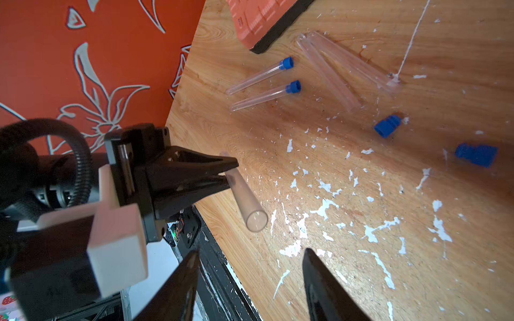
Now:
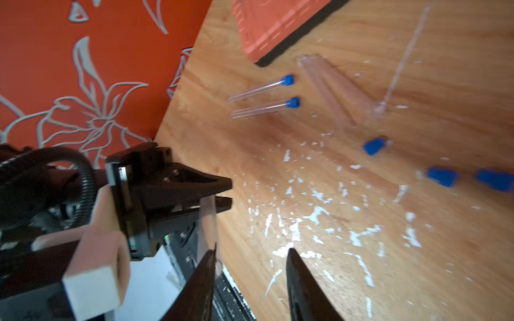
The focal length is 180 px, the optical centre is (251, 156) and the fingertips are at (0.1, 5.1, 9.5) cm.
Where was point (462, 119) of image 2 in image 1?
[500, 82]
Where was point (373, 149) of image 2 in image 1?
[387, 129]
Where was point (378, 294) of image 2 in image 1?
[401, 298]
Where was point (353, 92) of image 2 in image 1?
[360, 67]
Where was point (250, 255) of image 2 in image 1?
[256, 254]
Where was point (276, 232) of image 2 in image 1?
[282, 229]
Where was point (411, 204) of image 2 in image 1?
[437, 190]
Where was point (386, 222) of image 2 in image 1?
[407, 213]
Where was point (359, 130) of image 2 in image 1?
[369, 109]
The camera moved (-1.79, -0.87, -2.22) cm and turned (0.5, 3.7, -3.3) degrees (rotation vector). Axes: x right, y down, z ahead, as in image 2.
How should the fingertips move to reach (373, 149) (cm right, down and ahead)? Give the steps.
Same point in image 1: (387, 129)
Lens distortion: small, but non-square pixels can throw off triangulation
Depth ≈ 22.2 cm
Right of the camera = (x - centre x) · depth / focal length = (373 - 251) · 22.2 / 180 = 15.0 cm
Down from the camera = (y - centre y) · depth / focal length = (149 - 156) · 22.2 / 180 = -0.9 cm
From the fingertips = (right, down, depth) - fingertips = (15.0, -0.9, 22.2) - (0.1, 5.1, 9.5) = (14.9, -6.0, 12.7) cm
Between the fingers? no
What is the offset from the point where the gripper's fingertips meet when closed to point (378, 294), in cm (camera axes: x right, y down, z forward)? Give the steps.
Same point in image 1: (401, 298)
Lens distortion: small
Corrected for the turn = (401, 298) rotated by (-0.5, -3.7, 3.3) degrees = (375, 301)
Shift in y = 301 - 294 = 7 px, too small to triangulate
Depth ≈ 20.1 cm
Right of the camera ≈ 14.3 cm
Down from the camera ≈ 14.5 cm
From the fingertips = (right, down, depth) - fingertips = (14.3, 14.5, 20.1) - (0.1, 5.1, 9.5) = (14.2, 9.4, 10.6) cm
Between the fingers? no
